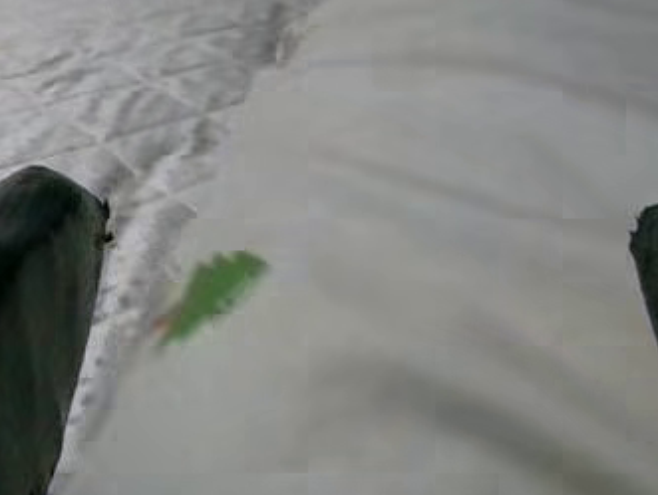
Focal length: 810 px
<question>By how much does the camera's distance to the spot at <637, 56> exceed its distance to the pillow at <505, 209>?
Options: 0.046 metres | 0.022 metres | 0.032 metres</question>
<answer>0.046 metres</answer>
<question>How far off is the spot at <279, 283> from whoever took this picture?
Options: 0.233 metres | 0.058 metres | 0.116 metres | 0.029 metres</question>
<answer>0.233 metres</answer>
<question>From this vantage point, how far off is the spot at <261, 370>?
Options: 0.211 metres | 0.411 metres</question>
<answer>0.211 metres</answer>
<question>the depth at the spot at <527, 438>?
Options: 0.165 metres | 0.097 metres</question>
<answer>0.165 metres</answer>
